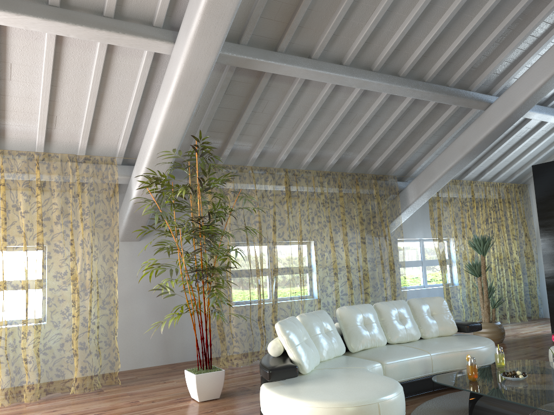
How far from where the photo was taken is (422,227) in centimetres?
904

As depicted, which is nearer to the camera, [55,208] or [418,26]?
[418,26]

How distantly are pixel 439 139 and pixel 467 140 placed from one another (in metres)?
0.65

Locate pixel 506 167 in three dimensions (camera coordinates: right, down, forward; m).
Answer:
(4.20, -0.73, 8.78)

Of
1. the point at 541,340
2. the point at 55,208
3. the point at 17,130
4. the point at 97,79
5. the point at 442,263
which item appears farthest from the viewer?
the point at 442,263

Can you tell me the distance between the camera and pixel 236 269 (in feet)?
36.3

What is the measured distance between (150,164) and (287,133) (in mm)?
1926

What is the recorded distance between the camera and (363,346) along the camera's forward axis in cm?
448

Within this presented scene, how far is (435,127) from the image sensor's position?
22.8 feet

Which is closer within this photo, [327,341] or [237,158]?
[327,341]

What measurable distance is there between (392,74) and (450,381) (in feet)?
12.1

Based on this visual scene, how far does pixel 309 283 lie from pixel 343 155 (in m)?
4.60

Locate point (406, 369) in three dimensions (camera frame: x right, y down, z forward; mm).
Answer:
(1119, 1410, 4162)

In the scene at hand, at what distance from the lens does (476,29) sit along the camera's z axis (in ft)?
18.3

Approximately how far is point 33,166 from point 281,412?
1060 centimetres

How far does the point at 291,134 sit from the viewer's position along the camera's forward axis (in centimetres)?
629

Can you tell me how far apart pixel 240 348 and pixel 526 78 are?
7706 mm

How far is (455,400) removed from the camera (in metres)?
4.04

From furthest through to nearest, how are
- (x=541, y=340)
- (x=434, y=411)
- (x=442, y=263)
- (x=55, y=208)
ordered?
(x=442, y=263)
(x=55, y=208)
(x=541, y=340)
(x=434, y=411)

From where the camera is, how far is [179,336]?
21.4 ft

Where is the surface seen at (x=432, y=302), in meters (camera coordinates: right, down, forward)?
(1.68, 1.03, 5.19)

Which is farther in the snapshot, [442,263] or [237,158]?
[442,263]

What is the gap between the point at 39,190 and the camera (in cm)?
1731
